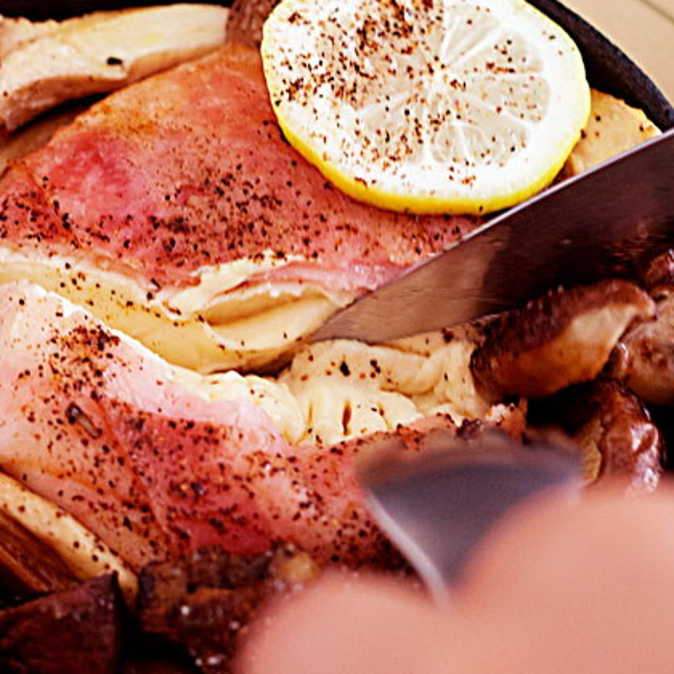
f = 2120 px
**From where this photo was taken, how far away is the lemon slice?**
About 14.2 in.

